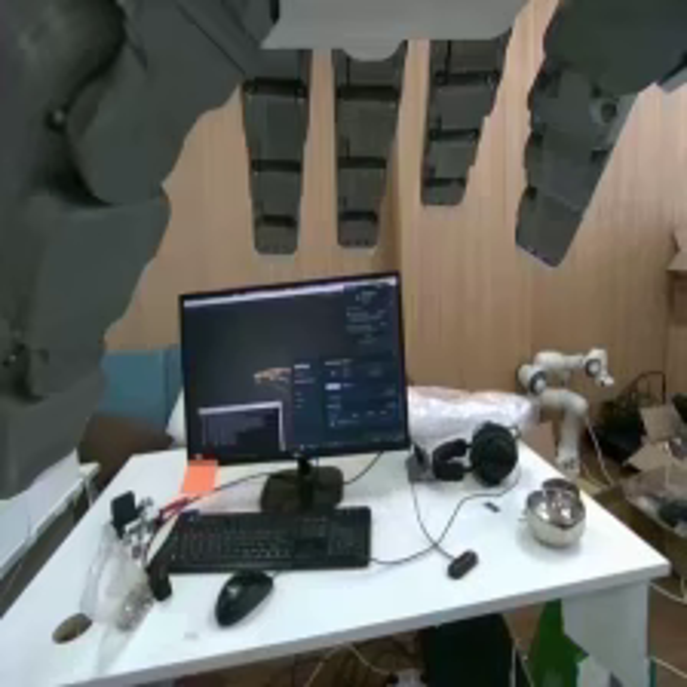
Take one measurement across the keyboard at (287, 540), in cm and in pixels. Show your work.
True size ≈ 43.8 cm
Opposite edges: (163, 543), (369, 539)
Size in the image = √((369 - 163)² + (543 - 539)²) = 206 px
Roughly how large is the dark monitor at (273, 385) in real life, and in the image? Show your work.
True size ≈ 53.1 cm
Opposite edges: (184, 391), (402, 377)
Size in the image = √((402 - 184)² + (391 - 377)²) = 218 px
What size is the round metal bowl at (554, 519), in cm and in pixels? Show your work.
True size ≈ 10.3 cm
Opposite edges: (529, 519), (584, 519)
Size in the image = 584 - 529 = 55 px
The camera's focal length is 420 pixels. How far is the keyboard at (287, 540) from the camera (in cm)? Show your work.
Distance = focal length × true size / size in the image = 420 × 43.8 / 206 = 89.3 cm
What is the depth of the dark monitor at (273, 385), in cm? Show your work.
Distance = focal length × true size / size in the image = 420 × 53.1 / 218 = 102.3 cm
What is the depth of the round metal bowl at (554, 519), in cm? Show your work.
Distance = focal length × true size / size in the image = 420 × 10.3 / 55 = 78.7 cm
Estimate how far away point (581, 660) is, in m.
1.032
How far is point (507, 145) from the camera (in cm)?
272.0
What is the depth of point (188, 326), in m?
1.027
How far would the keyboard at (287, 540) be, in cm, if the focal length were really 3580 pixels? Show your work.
Distance = focal length × true size / size in the image = 3580 × 43.8 / 206 = 761.2 cm
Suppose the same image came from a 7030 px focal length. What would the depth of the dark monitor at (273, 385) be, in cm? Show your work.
Distance = focal length × true size / size in the image = 7030 × 53.1 / 218 = 1712.4 cm
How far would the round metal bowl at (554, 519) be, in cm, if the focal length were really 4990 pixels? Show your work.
Distance = focal length × true size / size in the image = 4990 × 10.3 / 55 = 934.5 cm
